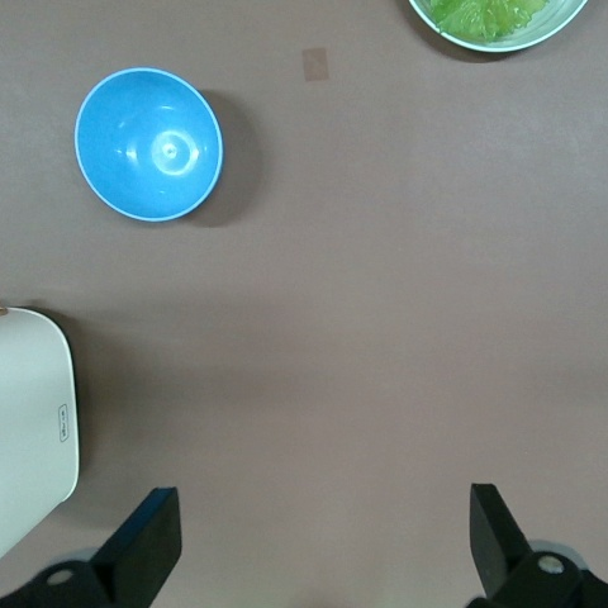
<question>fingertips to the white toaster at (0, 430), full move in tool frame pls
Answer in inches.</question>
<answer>It's 12.0 inches to the left, 2.6 inches down and 10.2 inches forward.</answer>
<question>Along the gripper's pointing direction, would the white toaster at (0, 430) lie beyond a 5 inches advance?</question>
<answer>yes</answer>
